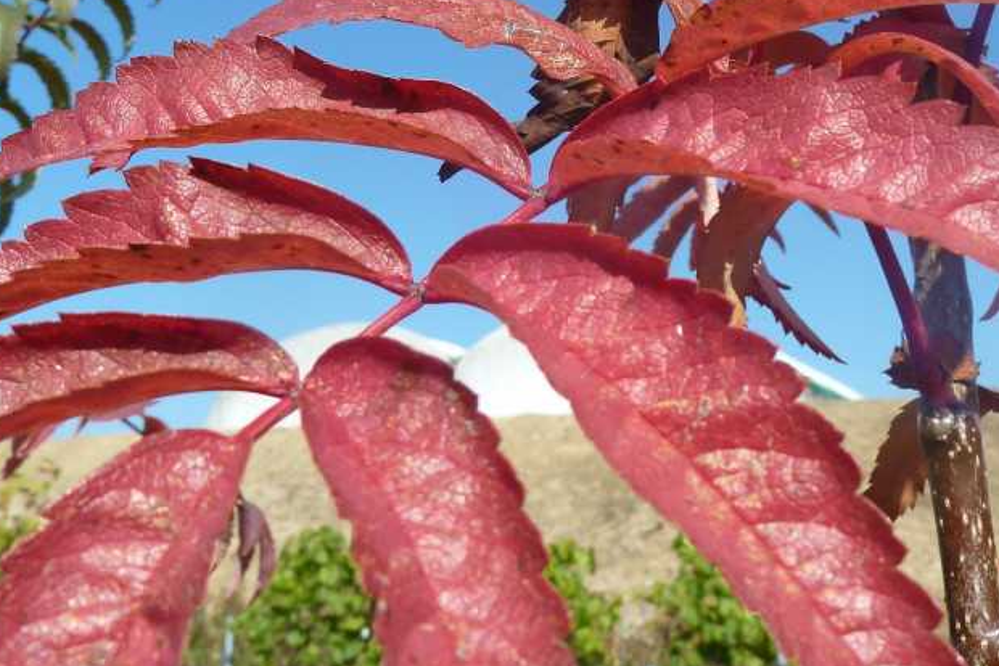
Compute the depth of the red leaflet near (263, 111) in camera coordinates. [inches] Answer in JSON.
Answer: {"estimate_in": 9.0}
